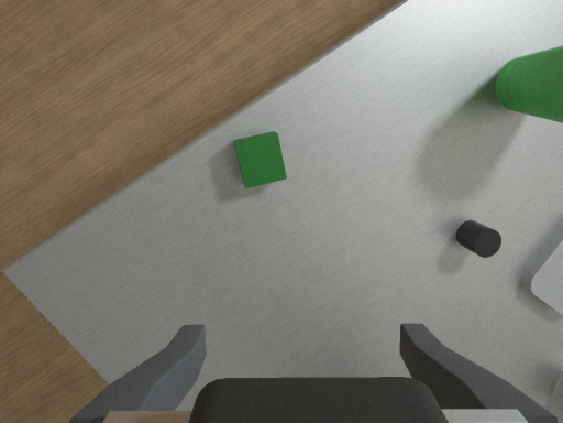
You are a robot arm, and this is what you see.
From this vantage point, how far off is the cylinder @ [478, 238]? [mm]
Answer:
Measured from the camera, the cylinder @ [478, 238] is 428 millimetres away.
Using depth, how far is the cup @ [533, 85] from the block @ [260, 159]? [mm]
Answer:
Measured point to point, the cup @ [533, 85] and the block @ [260, 159] are 224 millimetres apart.
Along the viewing direction, how far away is the cup @ [533, 85]? [mm]
Answer:
The camera is separated from the cup @ [533, 85] by 369 millimetres.
How far off is the surface at [109, 51] from whoever took this picture? [mm]
Answer:
The surface at [109, 51] lies at roughly 1089 millimetres from the camera.
The surface at [541, 368] farther than the surface at [345, 279] by? [mm]
Answer:
Compared with the surface at [345, 279], the surface at [541, 368] is farther from the lens by 70 millimetres.
How much farther from the camera is the surface at [364, 317] than the surface at [63, 242]? [mm]
Answer:
The depth of the surface at [364, 317] minus the depth of the surface at [63, 242] comes out to 69 millimetres.
How far back from the lens is the block @ [260, 159]? [mm]
Answer:
The block @ [260, 159] has a depth from the camera of 383 millimetres.
If I drew a straight line from the surface at [116, 355] to the surface at [541, 368], how long would it be? [mm]
Answer:
As the crow flies, the surface at [116, 355] to the surface at [541, 368] is 450 millimetres.
